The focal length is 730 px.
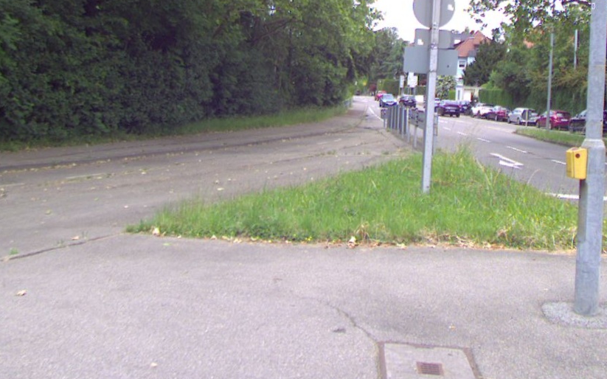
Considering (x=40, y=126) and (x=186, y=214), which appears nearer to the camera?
(x=186, y=214)

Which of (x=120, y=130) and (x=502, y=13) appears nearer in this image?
(x=120, y=130)

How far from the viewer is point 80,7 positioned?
22.2 metres

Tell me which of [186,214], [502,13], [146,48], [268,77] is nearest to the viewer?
[186,214]

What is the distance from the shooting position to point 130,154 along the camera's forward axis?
1798cm

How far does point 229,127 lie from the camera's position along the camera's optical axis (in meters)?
27.0

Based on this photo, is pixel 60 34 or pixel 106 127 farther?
pixel 106 127

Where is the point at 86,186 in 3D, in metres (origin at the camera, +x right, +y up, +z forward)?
(-3.54, 0.06, 12.16)

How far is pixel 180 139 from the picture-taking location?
71.3ft

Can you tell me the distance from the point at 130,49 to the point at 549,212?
1592 centimetres

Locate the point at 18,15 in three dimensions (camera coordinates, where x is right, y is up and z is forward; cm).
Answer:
(-659, 386, 1671)

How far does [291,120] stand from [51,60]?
56.4ft

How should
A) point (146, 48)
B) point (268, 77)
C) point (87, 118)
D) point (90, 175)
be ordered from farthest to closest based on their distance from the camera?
1. point (268, 77)
2. point (146, 48)
3. point (87, 118)
4. point (90, 175)

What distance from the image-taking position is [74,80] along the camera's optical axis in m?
19.0

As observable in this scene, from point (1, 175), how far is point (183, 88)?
10.2m

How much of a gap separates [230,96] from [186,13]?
439 inches

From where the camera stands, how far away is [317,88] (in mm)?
50917

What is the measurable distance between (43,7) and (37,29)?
526 mm

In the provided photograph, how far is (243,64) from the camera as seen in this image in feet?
106

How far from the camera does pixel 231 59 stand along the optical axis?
3078cm

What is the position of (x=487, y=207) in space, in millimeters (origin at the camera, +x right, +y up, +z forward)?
(2005, -185, 8041)

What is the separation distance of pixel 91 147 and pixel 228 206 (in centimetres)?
1104

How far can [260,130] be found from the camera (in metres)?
27.4
